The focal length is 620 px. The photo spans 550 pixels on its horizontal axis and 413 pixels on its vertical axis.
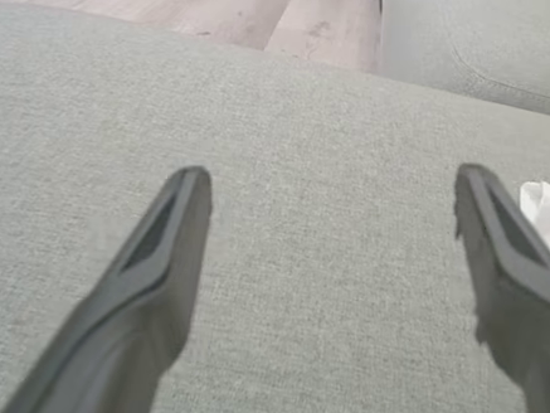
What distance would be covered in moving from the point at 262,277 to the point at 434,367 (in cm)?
7.7

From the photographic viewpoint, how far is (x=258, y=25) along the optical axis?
1.54 metres

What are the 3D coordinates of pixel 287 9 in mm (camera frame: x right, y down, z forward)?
(37, -552, 1683)

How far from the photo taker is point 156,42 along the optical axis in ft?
1.52

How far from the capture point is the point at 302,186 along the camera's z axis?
1.042 ft

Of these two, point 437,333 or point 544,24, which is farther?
point 544,24

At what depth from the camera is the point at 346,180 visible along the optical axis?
327 millimetres

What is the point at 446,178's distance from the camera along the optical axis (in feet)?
1.13

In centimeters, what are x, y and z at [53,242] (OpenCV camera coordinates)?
(-9.0, 1.4, 26.3)

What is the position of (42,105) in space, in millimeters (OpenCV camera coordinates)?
(-129, -57, 350)

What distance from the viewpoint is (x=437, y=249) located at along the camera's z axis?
0.29m

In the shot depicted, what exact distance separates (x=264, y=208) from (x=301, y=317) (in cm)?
6.6

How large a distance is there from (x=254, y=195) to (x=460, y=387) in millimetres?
129

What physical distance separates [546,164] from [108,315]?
14.20 inches

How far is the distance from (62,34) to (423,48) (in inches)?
19.11

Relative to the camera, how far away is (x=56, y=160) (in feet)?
1.01

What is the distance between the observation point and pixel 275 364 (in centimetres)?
23.3

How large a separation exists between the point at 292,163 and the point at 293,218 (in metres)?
0.05

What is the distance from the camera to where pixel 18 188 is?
287 mm
